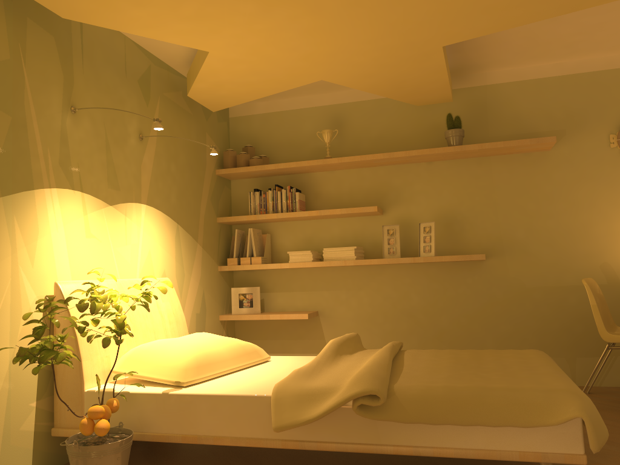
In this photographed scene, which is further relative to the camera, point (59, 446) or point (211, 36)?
point (211, 36)

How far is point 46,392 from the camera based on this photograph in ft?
8.35

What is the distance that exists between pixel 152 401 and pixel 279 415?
629 mm

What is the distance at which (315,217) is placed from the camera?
14.3ft

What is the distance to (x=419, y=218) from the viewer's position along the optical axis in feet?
14.0

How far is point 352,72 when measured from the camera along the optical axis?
343 centimetres

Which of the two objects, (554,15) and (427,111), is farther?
(427,111)

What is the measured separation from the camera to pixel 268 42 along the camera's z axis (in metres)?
2.94

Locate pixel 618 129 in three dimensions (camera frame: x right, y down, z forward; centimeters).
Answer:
(225, -75, 392)

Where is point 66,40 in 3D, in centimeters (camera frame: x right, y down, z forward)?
(-128, -101, 282)

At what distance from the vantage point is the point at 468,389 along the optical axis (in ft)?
6.65

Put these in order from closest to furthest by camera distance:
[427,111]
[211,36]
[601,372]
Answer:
[211,36], [601,372], [427,111]

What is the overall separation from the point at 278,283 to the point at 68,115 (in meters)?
2.28

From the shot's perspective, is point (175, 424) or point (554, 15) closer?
point (175, 424)

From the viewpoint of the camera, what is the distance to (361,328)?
4342mm

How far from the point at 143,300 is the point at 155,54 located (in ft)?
5.49

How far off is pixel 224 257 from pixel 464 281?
195cm

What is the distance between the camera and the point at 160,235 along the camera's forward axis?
358 cm

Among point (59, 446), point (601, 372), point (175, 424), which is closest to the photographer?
point (175, 424)

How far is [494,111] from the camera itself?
416 centimetres

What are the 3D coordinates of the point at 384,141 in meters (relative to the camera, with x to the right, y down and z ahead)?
(0.61, -0.74, 4.38)

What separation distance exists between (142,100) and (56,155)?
3.03ft

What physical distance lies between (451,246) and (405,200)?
1.66 feet
